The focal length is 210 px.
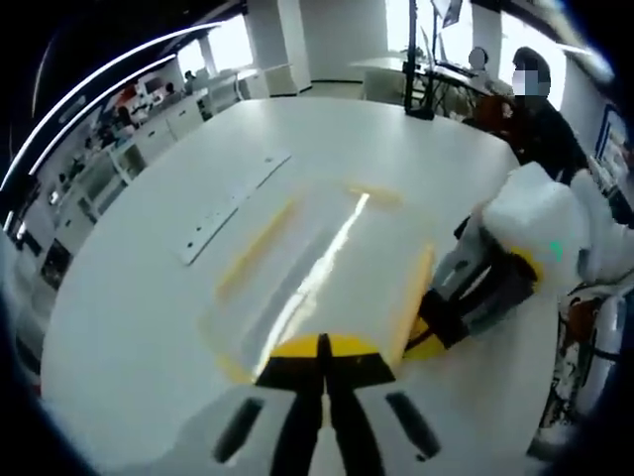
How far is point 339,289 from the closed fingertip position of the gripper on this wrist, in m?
0.106

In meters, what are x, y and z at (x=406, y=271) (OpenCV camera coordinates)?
(0.101, 0.039, 0.230)

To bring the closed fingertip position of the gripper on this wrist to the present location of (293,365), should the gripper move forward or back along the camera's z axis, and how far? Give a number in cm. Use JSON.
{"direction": "back", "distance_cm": 5.2}

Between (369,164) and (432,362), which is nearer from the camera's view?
(432,362)

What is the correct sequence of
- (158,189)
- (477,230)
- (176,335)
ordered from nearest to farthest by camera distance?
(477,230) < (176,335) < (158,189)

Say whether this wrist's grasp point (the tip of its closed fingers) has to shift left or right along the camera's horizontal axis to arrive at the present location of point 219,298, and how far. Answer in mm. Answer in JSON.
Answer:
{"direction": "left", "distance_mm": 124}

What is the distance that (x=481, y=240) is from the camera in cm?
11.8

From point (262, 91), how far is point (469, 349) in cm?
330.0

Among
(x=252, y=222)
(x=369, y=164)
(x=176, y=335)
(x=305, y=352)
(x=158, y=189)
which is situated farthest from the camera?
(x=158, y=189)

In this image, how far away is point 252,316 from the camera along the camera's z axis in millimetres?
214

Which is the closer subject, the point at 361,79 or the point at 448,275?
the point at 448,275

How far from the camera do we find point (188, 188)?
393mm

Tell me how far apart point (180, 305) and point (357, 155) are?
1.317 feet

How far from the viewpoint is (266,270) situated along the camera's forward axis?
0.823ft

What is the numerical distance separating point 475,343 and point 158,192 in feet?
2.263

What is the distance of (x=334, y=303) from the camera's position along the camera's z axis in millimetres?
217

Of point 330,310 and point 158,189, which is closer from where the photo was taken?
point 330,310

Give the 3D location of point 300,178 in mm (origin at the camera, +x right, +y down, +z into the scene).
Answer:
(-37, -106, 360)

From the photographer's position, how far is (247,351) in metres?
0.189

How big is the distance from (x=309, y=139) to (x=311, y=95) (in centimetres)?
370.3

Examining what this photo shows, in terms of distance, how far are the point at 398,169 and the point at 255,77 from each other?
292.8cm

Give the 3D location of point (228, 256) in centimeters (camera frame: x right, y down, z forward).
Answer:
(-12.9, 2.6, 26.9)

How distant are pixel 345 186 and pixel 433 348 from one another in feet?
0.876

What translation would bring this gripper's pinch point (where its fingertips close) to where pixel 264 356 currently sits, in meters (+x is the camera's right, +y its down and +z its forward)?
(-0.056, 0.072, 0.061)

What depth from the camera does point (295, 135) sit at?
1.569 ft

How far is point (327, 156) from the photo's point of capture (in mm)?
397

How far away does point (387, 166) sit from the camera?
360 millimetres
